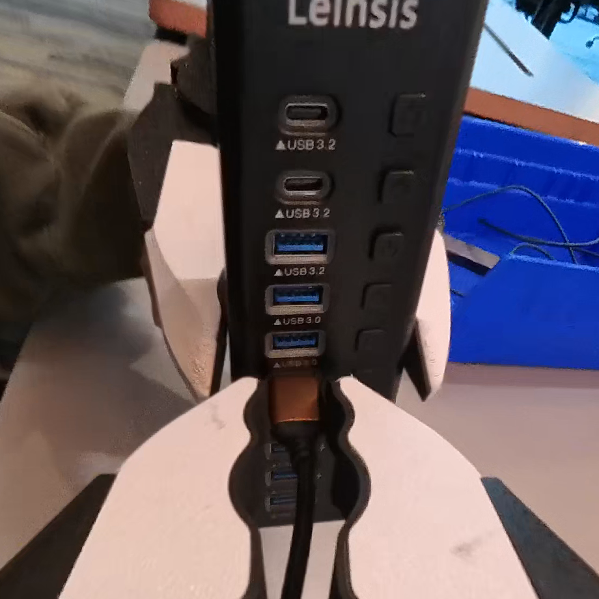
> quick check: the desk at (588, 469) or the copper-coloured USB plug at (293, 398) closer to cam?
The copper-coloured USB plug is closer.
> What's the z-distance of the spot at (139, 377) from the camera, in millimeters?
Around 312 millimeters.
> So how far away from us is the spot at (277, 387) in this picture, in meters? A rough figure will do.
The depth is 0.14 meters.
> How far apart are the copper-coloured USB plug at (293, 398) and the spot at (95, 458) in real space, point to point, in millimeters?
Around 174 millimeters, point to point.
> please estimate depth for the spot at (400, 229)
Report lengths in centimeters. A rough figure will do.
Looks like 13 centimeters.
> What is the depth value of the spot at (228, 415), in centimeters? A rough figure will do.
I'd say 11 centimeters.
